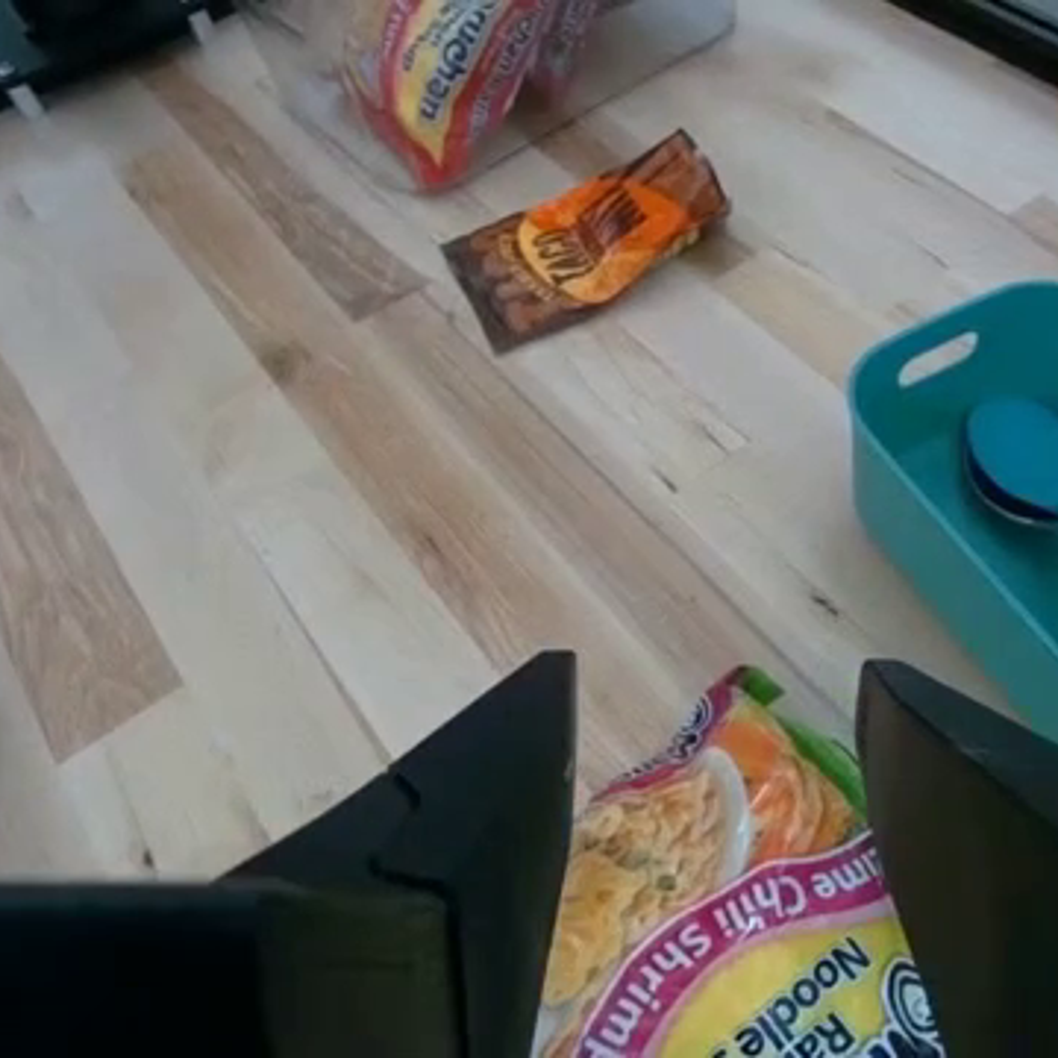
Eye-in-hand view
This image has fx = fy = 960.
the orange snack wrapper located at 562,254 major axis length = 12 cm.
